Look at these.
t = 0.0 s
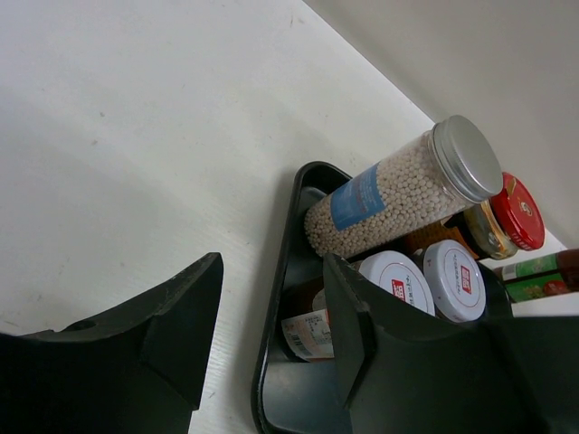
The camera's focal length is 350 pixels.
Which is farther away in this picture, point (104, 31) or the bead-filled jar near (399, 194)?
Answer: Point (104, 31).
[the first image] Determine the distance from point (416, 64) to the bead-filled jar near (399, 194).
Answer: 40.0 cm.
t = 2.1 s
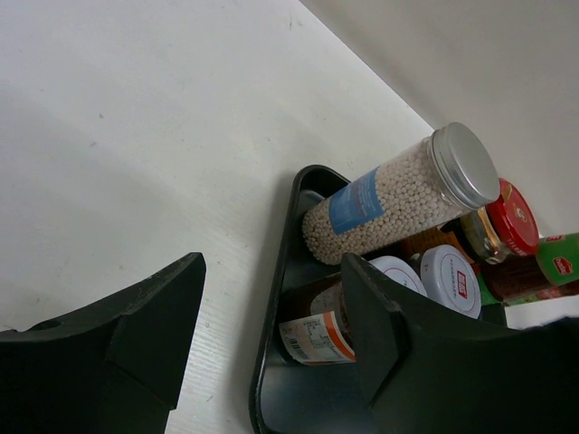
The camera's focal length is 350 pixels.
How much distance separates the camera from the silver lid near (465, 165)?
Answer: 21.2 cm.
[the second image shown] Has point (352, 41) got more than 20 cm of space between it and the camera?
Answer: Yes.
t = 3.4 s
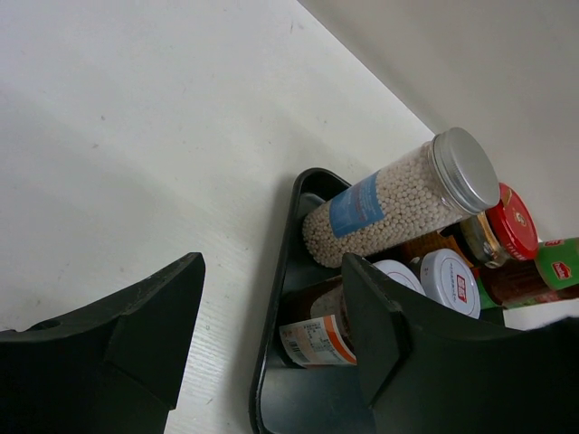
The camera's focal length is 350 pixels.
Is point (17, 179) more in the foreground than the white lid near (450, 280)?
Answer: Yes.
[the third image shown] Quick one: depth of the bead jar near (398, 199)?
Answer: 24.0 cm.
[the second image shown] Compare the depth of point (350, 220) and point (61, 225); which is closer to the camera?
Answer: Point (61, 225).
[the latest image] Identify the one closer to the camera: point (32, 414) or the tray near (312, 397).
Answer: Point (32, 414).
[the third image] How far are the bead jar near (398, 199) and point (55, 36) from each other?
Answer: 26.8 cm.
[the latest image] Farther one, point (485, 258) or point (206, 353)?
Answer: Point (485, 258).
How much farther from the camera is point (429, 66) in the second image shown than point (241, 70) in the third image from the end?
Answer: 18.3 cm.
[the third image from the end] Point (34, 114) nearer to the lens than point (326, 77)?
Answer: Yes.
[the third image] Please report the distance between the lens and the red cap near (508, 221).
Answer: 26.5 cm.
